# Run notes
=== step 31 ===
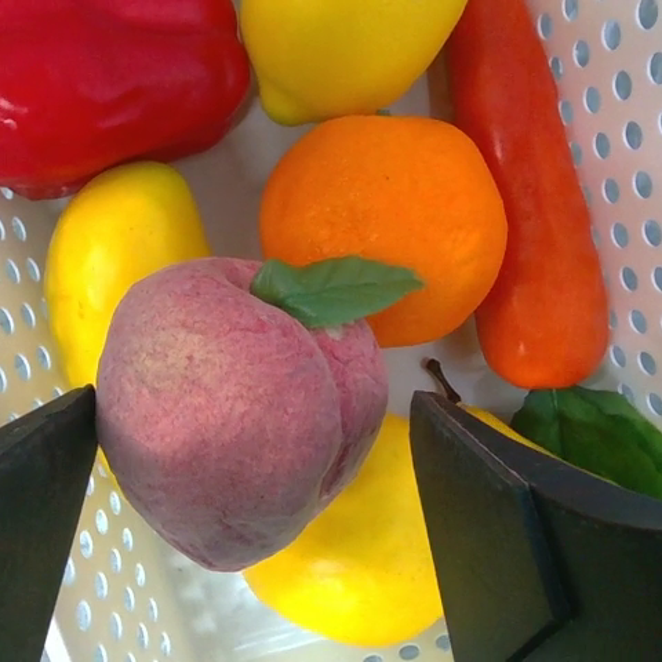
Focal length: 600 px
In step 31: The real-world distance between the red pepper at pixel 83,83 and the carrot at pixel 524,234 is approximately 5.7 in.
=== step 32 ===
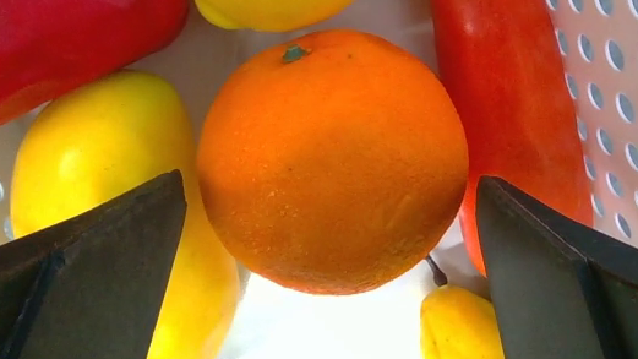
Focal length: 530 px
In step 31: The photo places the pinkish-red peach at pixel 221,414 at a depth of 4.5 in.
